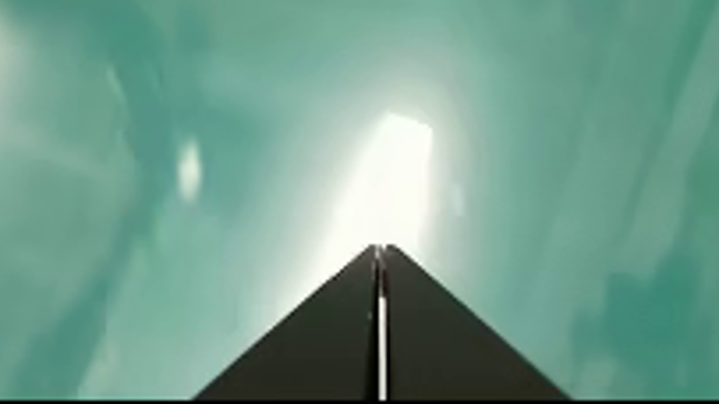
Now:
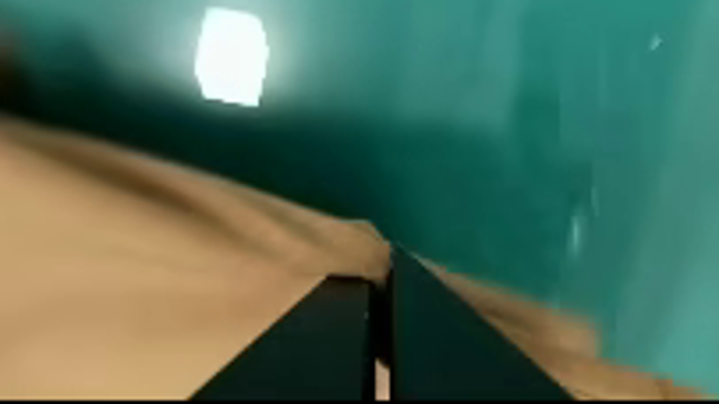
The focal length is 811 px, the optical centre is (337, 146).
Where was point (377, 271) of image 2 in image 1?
on the gripper
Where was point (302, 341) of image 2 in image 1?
on the gripper
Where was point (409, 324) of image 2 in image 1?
on the gripper
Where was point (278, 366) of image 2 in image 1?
on the gripper
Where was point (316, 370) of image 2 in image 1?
on the gripper
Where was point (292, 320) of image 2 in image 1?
on the gripper
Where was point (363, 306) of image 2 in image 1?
on the gripper
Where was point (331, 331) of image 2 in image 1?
on the gripper
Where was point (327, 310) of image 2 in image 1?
on the gripper
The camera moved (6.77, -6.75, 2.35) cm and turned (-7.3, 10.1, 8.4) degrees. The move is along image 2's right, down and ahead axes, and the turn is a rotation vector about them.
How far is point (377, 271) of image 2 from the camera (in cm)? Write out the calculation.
In image 1: it moves with the camera, so can't triangulate
Depth ~ 15.2 cm
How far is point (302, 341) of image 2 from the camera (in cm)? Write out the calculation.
In image 1: it moves with the camera, so can't triangulate
Depth ~ 12.1 cm
